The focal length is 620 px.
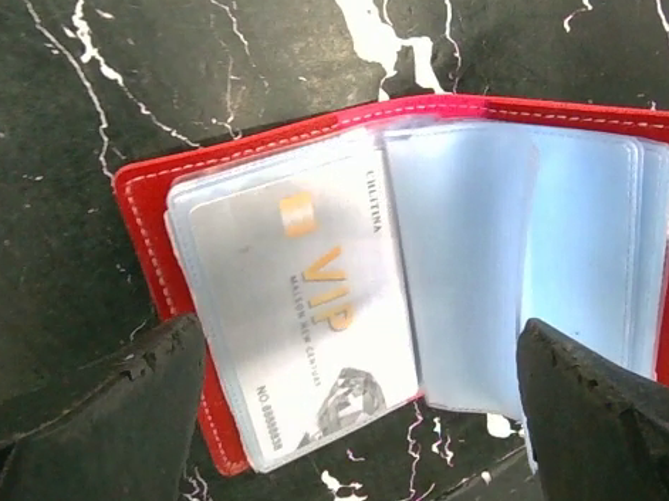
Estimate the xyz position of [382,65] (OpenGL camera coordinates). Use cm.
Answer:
(1.3, 4.8, -16.0)

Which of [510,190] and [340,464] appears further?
[340,464]

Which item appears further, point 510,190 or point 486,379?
point 486,379

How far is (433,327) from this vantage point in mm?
177

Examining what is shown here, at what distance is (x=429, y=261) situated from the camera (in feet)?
0.553

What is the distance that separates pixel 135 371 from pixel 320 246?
2.55 inches

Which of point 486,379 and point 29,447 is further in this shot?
point 486,379

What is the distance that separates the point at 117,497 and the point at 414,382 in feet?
0.354

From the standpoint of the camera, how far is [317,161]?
15.2cm

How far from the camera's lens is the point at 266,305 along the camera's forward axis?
160mm

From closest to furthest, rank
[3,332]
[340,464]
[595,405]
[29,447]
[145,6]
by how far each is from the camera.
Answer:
1. [29,447]
2. [595,405]
3. [145,6]
4. [3,332]
5. [340,464]

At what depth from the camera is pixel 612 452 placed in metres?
0.089

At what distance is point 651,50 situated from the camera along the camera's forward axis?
0.183 metres

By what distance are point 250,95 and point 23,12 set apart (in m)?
0.051

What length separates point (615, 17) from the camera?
175mm

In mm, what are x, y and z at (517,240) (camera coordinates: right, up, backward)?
(47, 2, -153)

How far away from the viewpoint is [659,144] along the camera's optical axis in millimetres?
126

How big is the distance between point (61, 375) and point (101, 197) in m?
0.052

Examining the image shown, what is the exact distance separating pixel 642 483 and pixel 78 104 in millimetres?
134

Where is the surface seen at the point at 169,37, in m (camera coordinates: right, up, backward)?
(-0.037, 0.048, -0.142)

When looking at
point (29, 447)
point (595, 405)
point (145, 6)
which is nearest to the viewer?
point (29, 447)

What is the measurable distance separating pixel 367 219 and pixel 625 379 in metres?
0.080

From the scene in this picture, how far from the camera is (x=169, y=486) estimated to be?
0.413 feet
